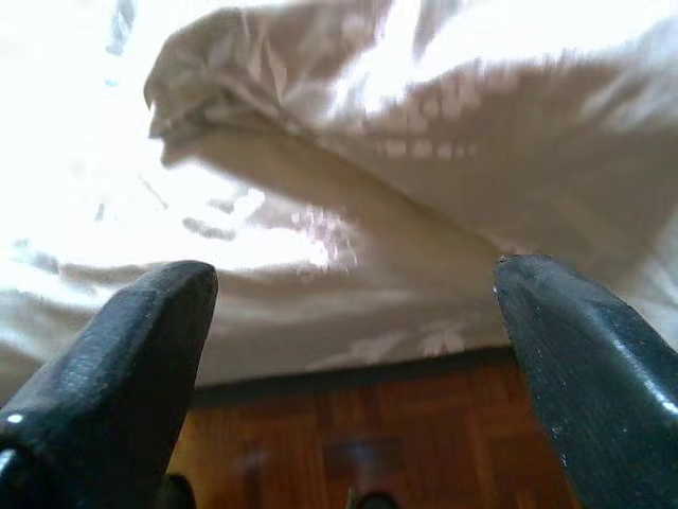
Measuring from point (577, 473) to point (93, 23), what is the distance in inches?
14.12

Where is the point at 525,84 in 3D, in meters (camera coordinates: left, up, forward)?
(-0.071, 0.062, 0.160)

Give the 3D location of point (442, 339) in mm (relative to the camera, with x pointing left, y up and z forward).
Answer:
(-75, -67, 311)

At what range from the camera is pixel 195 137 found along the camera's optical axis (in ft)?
0.84

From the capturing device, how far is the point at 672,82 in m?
0.15

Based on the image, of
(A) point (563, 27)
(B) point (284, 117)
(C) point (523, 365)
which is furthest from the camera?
(B) point (284, 117)

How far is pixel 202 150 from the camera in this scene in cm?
25.5

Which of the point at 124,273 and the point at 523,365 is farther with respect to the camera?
the point at 124,273

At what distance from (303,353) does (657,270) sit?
8.30 inches

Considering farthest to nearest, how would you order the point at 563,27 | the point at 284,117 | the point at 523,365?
the point at 284,117
the point at 563,27
the point at 523,365

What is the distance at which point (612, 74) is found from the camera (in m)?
0.15

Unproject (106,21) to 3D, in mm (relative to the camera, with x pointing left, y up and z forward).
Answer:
(161, 156, 289)

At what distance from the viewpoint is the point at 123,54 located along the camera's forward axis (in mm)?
280

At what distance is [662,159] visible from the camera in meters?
0.17

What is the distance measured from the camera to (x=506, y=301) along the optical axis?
9.5 cm

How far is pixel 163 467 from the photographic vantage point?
0.07 meters

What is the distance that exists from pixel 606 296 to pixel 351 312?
7.62 inches

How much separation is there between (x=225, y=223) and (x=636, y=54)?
205 mm

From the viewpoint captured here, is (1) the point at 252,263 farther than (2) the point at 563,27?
Yes

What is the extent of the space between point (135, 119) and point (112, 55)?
2.14 inches

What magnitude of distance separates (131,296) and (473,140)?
0.509 ft

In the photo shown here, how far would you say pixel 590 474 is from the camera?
0.218ft

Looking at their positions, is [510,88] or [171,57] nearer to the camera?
[510,88]
